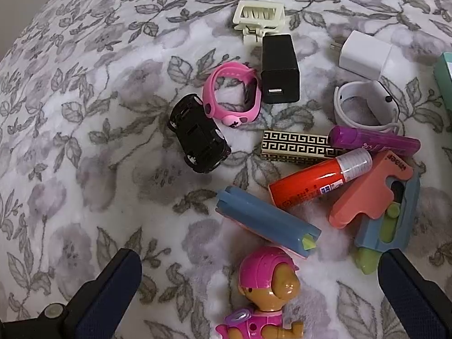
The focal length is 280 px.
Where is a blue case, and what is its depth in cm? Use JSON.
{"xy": [258, 216], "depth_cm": 16.7}
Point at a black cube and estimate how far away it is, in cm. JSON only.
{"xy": [281, 75], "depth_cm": 21.0}
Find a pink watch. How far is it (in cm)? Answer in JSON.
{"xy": [233, 68], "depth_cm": 22.5}
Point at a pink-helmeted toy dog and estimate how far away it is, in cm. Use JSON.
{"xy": [268, 280], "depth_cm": 15.5}
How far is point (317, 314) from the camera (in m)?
0.17
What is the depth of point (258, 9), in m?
0.26
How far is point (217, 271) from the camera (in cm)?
19.2
